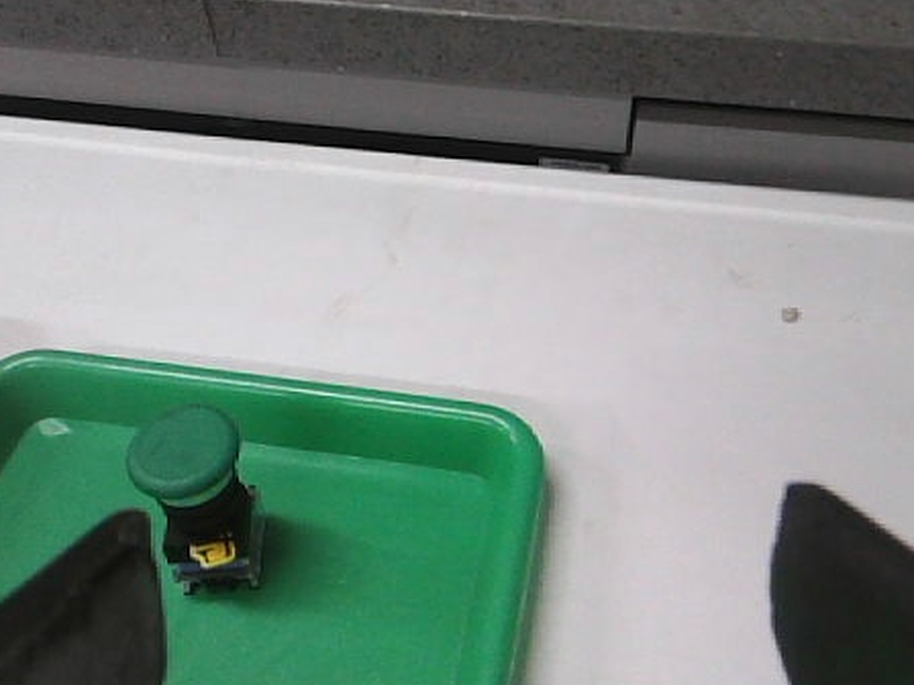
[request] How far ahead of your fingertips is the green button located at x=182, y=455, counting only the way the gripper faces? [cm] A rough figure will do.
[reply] 21 centimeters.
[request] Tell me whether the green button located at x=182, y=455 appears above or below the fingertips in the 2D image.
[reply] Above.
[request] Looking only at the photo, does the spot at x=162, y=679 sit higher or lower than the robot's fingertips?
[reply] Lower.
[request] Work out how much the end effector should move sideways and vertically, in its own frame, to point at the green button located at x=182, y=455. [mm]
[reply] 98 millimeters left; 100 millimeters down.
